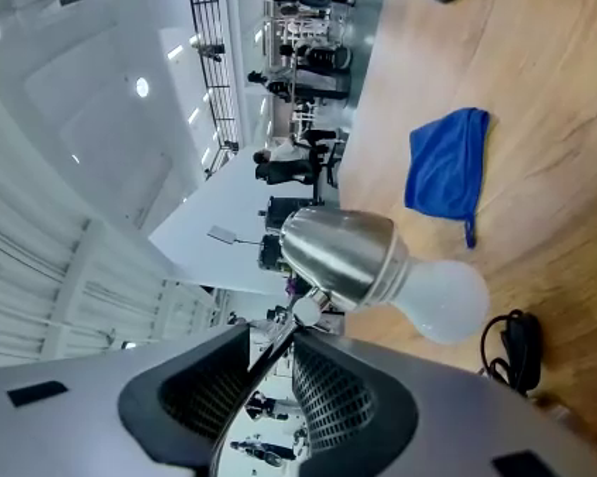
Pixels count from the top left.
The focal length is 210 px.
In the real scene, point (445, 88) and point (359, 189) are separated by 0.41 m, point to point.
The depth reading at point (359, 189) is 0.66 m.
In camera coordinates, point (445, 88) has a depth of 0.25 m.
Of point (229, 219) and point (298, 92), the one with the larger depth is point (229, 219).
